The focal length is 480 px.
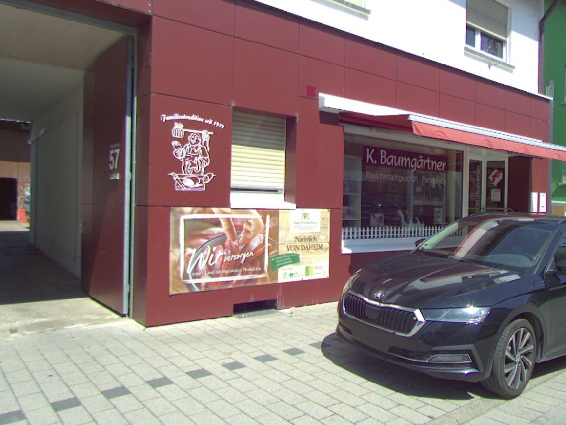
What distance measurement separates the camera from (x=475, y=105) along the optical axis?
30.8ft

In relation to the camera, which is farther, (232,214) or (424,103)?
(424,103)

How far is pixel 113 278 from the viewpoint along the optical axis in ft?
21.2

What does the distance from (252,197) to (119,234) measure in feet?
5.97

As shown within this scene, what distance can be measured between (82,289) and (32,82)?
12.6ft

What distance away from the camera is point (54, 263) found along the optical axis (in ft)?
33.9

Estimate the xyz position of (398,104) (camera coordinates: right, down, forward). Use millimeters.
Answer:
(1946, -1748, 8045)

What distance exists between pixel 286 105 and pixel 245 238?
6.10 ft

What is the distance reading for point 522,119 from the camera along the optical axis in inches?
409

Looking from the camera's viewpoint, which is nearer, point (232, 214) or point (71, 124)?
point (232, 214)

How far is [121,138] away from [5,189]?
2817 cm

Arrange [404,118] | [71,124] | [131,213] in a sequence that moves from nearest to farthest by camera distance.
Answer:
1. [131,213]
2. [404,118]
3. [71,124]

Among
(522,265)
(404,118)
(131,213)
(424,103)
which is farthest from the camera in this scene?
(424,103)

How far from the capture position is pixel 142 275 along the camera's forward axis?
595 centimetres

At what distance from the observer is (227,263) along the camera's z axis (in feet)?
20.5

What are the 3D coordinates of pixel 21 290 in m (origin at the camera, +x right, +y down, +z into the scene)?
(-3.99, 1.15, 7.64)

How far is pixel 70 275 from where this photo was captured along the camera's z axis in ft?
29.7

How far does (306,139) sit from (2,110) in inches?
345

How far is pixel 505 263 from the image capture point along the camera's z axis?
4.48m

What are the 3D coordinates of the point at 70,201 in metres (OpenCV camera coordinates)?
(-4.11, -0.21, 9.63)

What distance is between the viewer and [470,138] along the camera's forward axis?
690 centimetres

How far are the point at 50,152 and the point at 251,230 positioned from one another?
23.0ft

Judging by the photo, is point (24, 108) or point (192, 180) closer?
point (192, 180)
